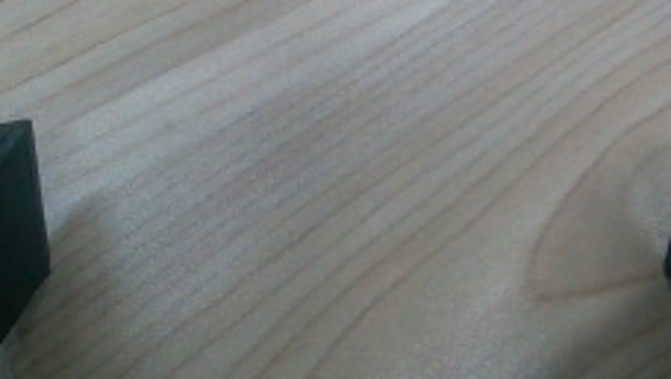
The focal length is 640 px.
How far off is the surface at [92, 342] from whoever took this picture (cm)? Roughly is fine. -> ~9 cm
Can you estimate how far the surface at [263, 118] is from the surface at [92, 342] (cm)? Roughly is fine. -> ~4 cm
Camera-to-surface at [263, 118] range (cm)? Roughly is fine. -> ~11 cm
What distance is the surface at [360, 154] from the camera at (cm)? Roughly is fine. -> ~11 cm
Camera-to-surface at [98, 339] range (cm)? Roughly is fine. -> ~9 cm
